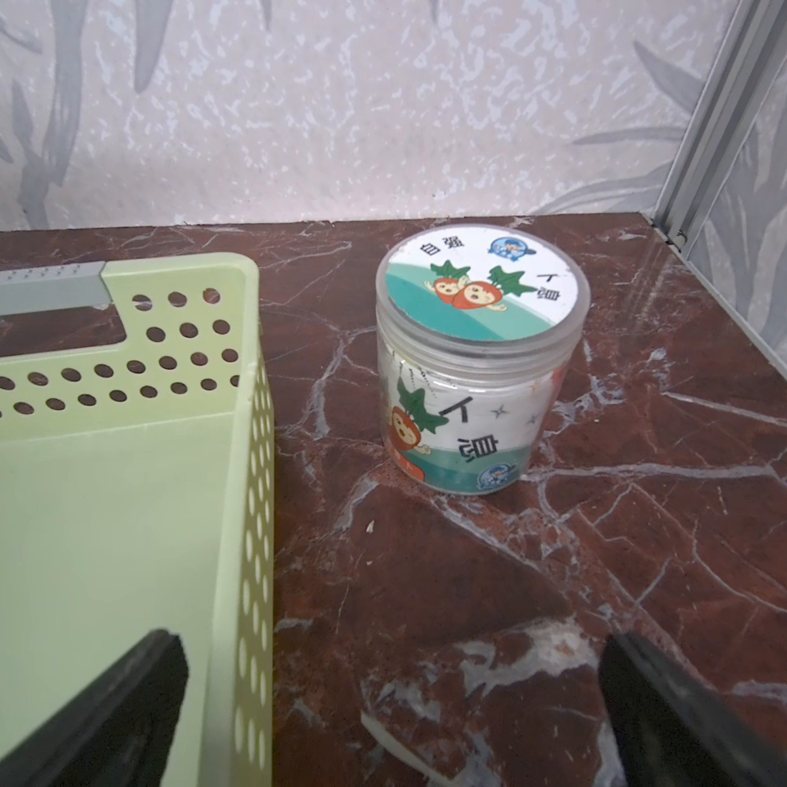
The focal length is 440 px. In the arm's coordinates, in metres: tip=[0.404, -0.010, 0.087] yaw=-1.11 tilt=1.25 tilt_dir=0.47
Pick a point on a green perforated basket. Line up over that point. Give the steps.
Green perforated basket: at (23, 509)
Where the gripper would land: (400, 732)
Error right in the picture ≈ -0.174 m
Error up in the picture ≈ 0.077 m
Picture right, in the arm's axes = (cos(yaw), sin(yaw)) = (cos(-1.11), sin(-1.11)) = (0.445, -0.896)
Picture up, in the arm's axes = (-sin(yaw), cos(yaw)) = (0.896, 0.445)
Move = error right · picture right + error up · picture up = -0.174 · (0.445, -0.896) + 0.077 · (0.896, 0.445) = (-0.008, 0.190) m
Goal = tip + move = (0.404, -0.010) + (-0.008, 0.190) = (0.396, 0.180) m
Length of the move = √((-0.008)² + 0.190²) = 0.190 m
Lined up before moving (within 0.02 m)? 0.190 ≥ 0.02, so no
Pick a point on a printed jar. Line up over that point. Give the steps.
Printed jar: at (482, 296)
Where the gripper would land: (400, 732)
Error right in the picture ≈ 0.033 m
Error up in the picture ≈ 0.113 m
Picture right, in the arm's axes = (cos(yaw), sin(yaw)) = (cos(-1.11), sin(-1.11)) = (0.445, -0.896)
Picture up, in the arm's axes = (-sin(yaw), cos(yaw)) = (0.896, 0.445)
Move = error right · picture right + error up · picture up = 0.033 · (0.445, -0.896) + 0.113 · (0.896, 0.445) = (0.116, 0.021) m
Goal = tip + move = (0.404, -0.010) + (0.116, 0.021) = (0.520, 0.011) m
Length of the move = √(0.116² + 0.021²) = 0.118 m
Lined up before moving (within 0.02 m)? 0.118 ≥ 0.02, so no
